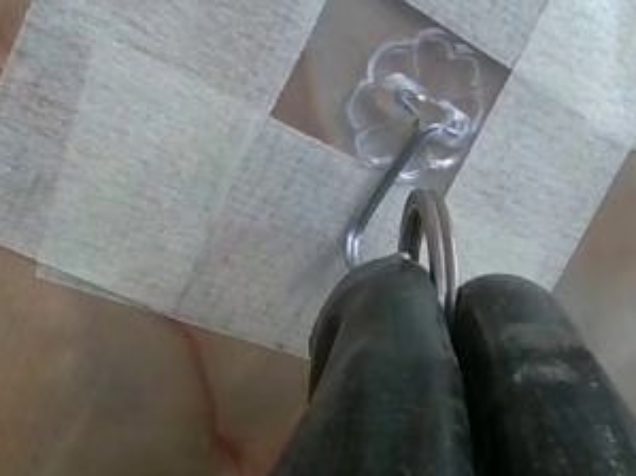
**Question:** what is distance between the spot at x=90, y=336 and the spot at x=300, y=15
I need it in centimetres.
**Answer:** I'd say 5.0 centimetres.

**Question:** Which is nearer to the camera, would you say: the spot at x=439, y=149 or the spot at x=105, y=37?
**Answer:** The closer one is the spot at x=105, y=37.

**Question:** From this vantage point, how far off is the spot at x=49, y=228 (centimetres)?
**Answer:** Estimated at 10.8 centimetres.

